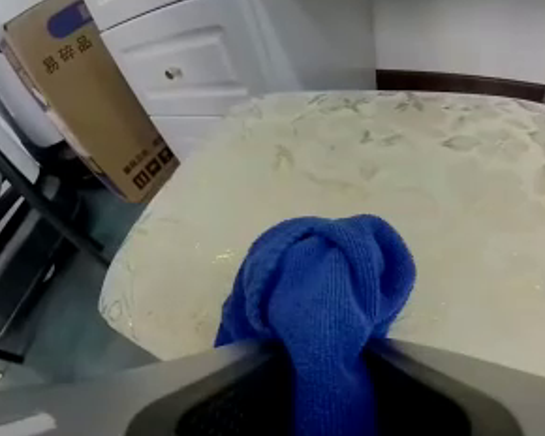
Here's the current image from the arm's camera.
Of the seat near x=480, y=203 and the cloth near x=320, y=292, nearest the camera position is the cloth.
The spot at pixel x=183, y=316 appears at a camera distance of 15 centimeters.
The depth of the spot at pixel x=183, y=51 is 44 centimeters.
